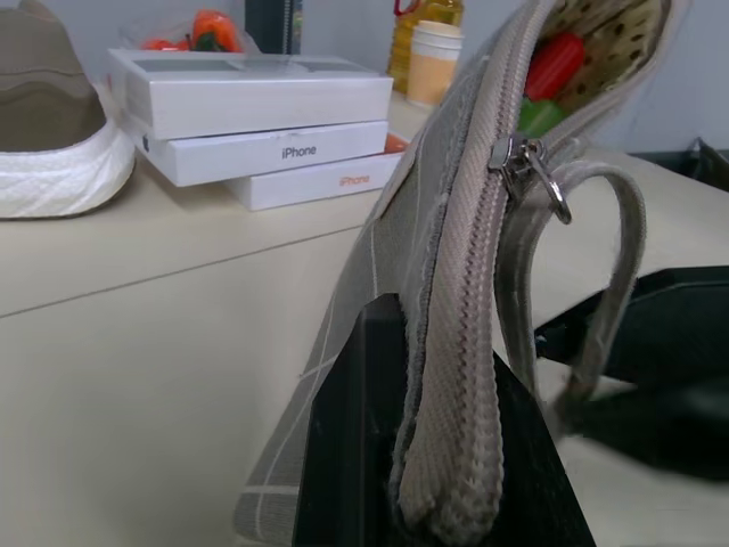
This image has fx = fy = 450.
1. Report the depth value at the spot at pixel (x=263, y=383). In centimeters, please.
18.9 cm
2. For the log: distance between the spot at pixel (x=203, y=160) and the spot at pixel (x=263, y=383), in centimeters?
15.8 cm
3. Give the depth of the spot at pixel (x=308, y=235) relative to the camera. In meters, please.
0.302 m
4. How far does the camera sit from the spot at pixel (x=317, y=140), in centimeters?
32.9 cm
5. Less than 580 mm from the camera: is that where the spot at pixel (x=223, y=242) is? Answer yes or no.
yes
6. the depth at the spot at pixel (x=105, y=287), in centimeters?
22.7 cm
